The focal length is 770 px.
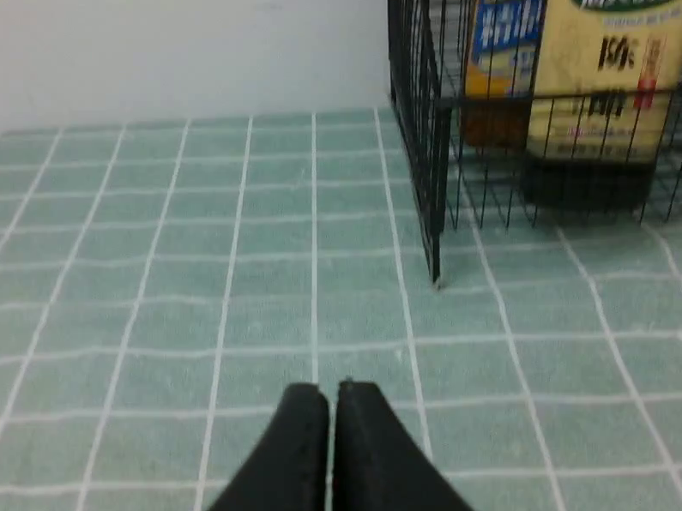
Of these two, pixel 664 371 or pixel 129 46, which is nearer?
pixel 664 371

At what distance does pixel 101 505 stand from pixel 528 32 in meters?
0.309

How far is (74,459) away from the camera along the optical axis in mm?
334

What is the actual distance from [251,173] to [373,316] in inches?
6.81

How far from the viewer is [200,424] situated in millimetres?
349

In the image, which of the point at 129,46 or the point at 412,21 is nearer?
the point at 412,21

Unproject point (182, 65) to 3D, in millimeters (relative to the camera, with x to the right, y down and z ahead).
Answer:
(-119, -142, 576)

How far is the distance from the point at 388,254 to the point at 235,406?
0.140m

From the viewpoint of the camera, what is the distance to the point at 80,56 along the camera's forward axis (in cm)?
56.5

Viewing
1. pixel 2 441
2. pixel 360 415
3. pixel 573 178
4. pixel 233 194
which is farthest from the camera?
pixel 233 194

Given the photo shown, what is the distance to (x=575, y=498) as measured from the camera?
312mm

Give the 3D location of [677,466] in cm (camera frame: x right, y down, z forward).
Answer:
(13.7, 8.6, 32.4)

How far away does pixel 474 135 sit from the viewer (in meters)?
0.476

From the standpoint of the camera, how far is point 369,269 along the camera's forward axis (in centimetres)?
43.9

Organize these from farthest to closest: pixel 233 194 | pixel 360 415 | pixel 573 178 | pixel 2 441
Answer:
pixel 233 194 > pixel 573 178 > pixel 2 441 > pixel 360 415

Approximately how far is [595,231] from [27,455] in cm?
32.8

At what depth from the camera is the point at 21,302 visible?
1.396ft

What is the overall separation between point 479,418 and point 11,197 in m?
0.349

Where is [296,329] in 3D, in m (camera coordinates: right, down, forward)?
(-0.023, 0.038, 0.399)

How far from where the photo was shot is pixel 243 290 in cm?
42.7

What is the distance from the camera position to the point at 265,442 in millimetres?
95

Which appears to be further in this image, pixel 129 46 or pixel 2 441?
pixel 129 46

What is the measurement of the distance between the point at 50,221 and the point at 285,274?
166 mm
